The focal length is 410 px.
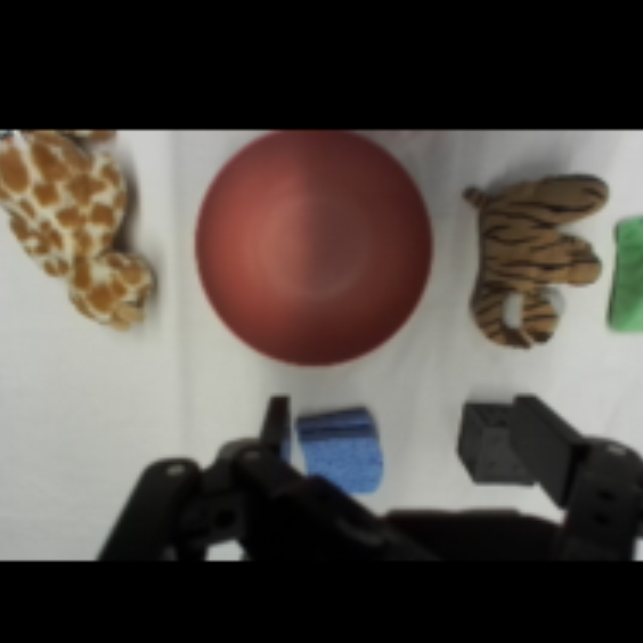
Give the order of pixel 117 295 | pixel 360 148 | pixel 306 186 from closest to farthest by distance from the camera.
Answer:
pixel 360 148 < pixel 117 295 < pixel 306 186

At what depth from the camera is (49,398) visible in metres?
0.418

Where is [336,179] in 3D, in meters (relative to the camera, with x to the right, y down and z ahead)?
(0.013, -0.115, 0.346)

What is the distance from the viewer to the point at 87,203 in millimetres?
325

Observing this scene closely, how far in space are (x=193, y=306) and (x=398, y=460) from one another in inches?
10.10

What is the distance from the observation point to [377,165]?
0.312 meters

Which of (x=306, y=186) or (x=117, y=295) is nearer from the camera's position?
(x=117, y=295)

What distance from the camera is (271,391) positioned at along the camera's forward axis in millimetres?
407

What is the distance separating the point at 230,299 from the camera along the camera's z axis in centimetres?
34.4

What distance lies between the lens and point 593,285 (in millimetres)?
369

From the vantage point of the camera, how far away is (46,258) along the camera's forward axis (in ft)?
1.147

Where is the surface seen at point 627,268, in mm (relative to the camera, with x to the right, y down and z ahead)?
(258, -45, 348)

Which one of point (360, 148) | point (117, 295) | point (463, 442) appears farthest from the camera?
point (463, 442)

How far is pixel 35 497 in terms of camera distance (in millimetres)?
448

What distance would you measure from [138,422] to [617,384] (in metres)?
0.476

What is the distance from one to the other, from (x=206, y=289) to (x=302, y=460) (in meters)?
0.197

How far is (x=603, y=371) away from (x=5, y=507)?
25.35 inches

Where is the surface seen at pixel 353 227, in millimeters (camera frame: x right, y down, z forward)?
(28, -81, 364)

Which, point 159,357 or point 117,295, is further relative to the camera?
point 159,357

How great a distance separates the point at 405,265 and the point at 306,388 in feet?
0.505

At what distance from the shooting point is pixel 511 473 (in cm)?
36.0

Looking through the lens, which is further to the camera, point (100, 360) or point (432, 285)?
point (100, 360)

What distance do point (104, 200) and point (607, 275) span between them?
424mm
